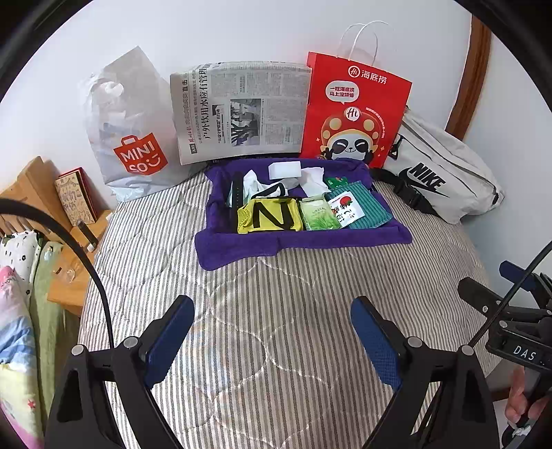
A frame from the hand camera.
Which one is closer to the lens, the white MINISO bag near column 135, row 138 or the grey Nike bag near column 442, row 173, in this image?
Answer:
The white MINISO bag.
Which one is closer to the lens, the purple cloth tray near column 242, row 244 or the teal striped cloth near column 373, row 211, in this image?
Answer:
The purple cloth tray.
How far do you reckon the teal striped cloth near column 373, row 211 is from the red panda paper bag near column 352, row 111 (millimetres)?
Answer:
221 mm.
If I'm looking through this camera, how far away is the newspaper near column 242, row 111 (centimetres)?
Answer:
35.9 cm.
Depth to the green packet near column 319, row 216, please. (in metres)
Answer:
0.352 m.
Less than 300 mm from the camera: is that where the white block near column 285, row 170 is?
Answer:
No.
